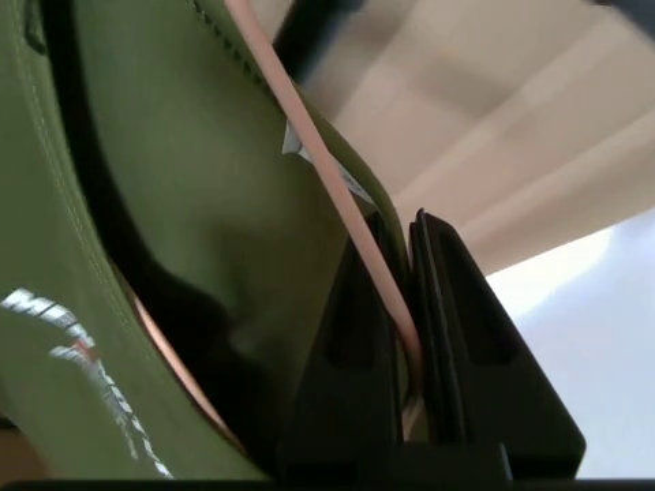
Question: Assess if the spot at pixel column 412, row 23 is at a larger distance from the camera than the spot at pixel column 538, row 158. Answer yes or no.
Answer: No

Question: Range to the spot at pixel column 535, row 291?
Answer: 0.892m, roughly.

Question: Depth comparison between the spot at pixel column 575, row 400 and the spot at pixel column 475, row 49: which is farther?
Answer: the spot at pixel column 575, row 400

